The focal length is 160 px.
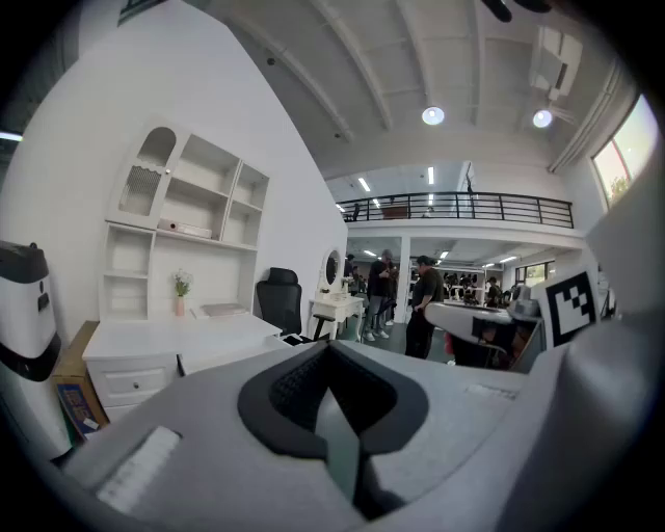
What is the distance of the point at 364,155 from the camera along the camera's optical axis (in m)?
4.714

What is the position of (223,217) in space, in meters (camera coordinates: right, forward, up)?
(-0.718, 0.919, 0.303)

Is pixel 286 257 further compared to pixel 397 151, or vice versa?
pixel 397 151

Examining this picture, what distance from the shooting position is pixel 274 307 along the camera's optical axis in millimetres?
1458

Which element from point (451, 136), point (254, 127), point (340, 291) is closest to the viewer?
point (254, 127)

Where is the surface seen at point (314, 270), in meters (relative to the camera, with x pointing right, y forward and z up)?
(-0.226, 2.199, -0.116)

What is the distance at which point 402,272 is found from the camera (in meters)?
3.988

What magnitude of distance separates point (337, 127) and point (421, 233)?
13.560 ft

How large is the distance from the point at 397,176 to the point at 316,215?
16.089ft

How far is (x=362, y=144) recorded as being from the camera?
15.123 ft

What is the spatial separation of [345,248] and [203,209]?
2.389 meters

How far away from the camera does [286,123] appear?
4.843 ft

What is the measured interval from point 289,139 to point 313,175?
0.576m

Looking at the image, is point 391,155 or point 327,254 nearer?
point 327,254

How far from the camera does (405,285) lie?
3.925 m

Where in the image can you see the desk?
(176, 338)

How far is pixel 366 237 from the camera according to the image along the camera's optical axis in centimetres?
469.8

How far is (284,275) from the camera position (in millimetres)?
1582
